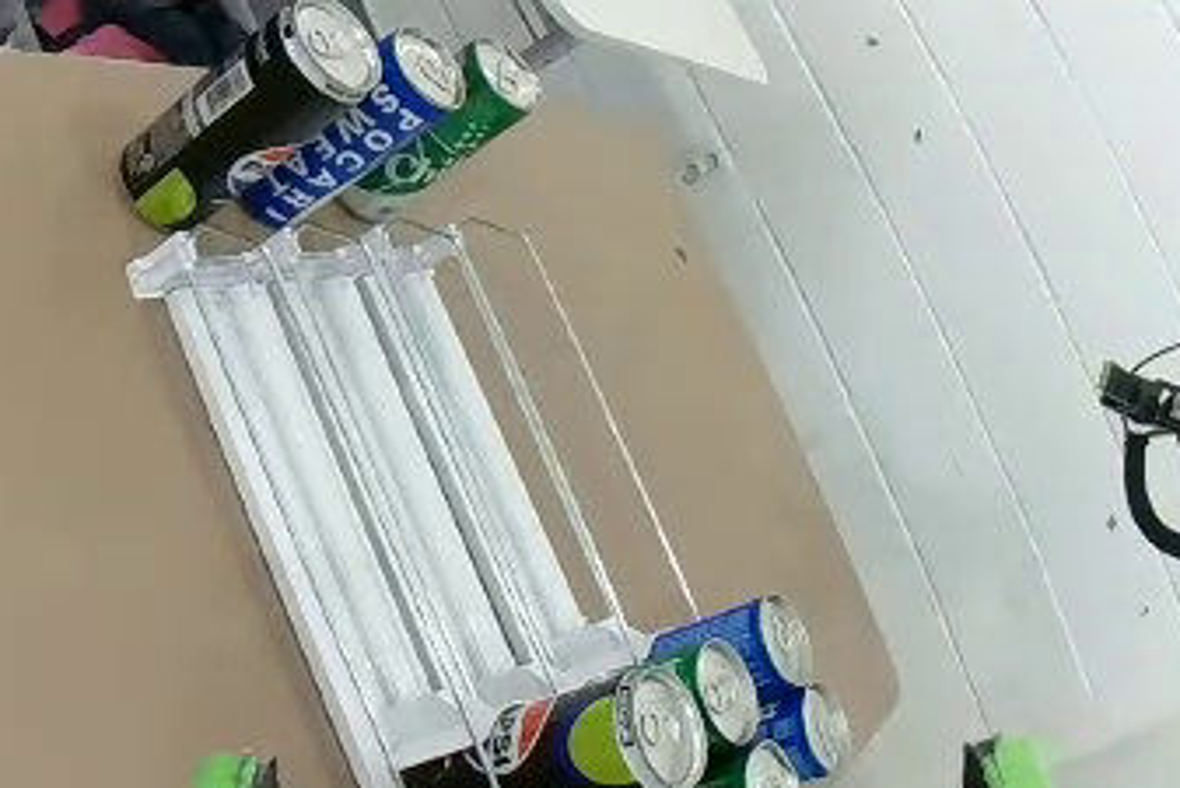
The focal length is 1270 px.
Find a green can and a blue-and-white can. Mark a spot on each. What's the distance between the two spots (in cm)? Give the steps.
Green can: at (498, 82), depth ≈ 67.7 cm
Blue-and-white can: at (765, 628), depth ≈ 62.3 cm
Difference across the image ≈ 31.7 cm
Depth difference = 67.7 - 62.3 = 5.4 cm
Distance = √(difference across the image² + depth difference²) = √(31.7² + 5.4²) = 32.2 cm
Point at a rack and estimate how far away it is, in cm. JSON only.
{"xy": [439, 611], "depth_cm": 65.3}
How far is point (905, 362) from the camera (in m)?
1.94
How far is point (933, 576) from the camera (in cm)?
193.5
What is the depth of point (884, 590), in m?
1.99
